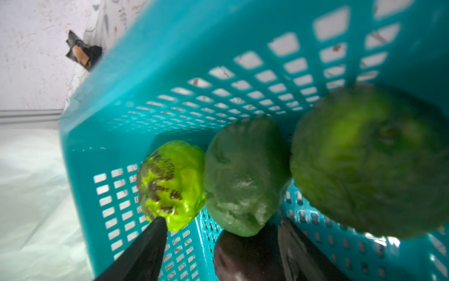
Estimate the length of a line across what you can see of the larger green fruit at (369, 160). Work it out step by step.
True size ≈ 5.1 cm
Edges: (369, 83), (369, 232)
Size in the image = 232 − 83 = 149 px
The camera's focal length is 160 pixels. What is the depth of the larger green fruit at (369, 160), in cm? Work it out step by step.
Depth = focal length × true size / size in the image = 160 × 5.1 / 149 = 5.5 cm
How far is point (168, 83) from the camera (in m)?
0.062
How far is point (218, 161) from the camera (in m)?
0.102
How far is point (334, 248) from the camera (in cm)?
12.2
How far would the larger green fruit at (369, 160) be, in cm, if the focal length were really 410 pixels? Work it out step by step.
Depth = focal length × true size / size in the image = 410 × 5.1 / 149 = 14.0 cm
